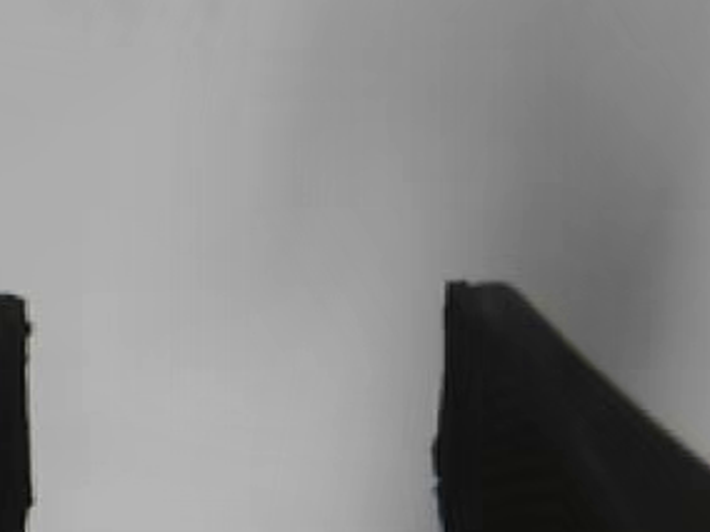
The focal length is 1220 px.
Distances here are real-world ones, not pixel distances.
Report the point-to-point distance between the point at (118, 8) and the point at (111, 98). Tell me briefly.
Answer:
Straight-line distance, the point at (118, 8) to the point at (111, 98): 3cm.
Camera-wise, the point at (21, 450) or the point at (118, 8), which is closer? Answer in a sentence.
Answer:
Of the point at (21, 450) and the point at (118, 8), the shallower in depth is the point at (21, 450).
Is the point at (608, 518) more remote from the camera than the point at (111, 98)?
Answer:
No
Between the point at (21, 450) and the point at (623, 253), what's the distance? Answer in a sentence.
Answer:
The direct distance between the point at (21, 450) and the point at (623, 253) works out to 28cm.
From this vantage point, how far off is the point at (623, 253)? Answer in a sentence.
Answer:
From the viewpoint of this photo, the point at (623, 253) is 37cm away.
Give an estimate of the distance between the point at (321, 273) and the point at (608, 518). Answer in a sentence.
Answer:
Measured point to point, the point at (321, 273) and the point at (608, 518) are 29cm apart.
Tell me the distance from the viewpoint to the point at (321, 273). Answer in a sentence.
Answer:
The distance from the camera to the point at (321, 273) is 37cm.
